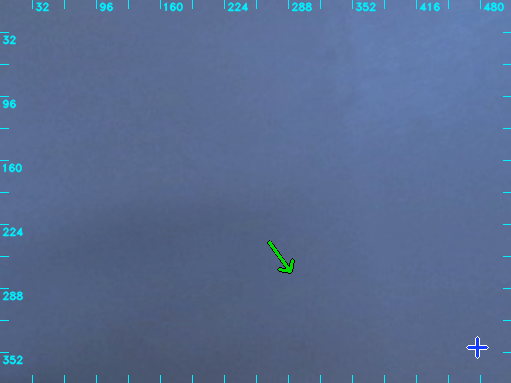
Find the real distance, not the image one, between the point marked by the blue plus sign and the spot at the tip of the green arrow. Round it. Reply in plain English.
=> Roughly 0.14 m in a straight line.
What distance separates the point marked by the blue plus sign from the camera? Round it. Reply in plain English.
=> 0.49 m or so.
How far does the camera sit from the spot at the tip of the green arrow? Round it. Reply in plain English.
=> It's roughly 0.49 m from the lens.
